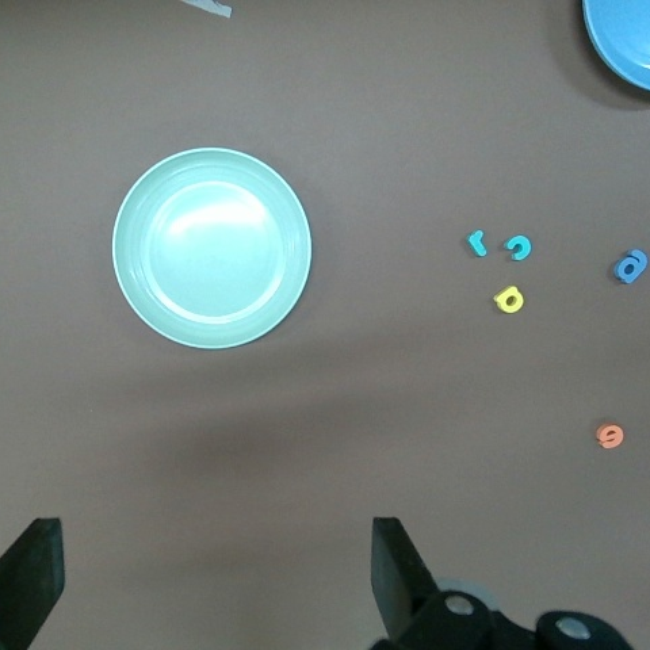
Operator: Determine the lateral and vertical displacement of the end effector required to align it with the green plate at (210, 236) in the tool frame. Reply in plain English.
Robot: It's 3 cm to the left and 13 cm up.
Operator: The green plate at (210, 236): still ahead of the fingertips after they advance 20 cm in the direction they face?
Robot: yes
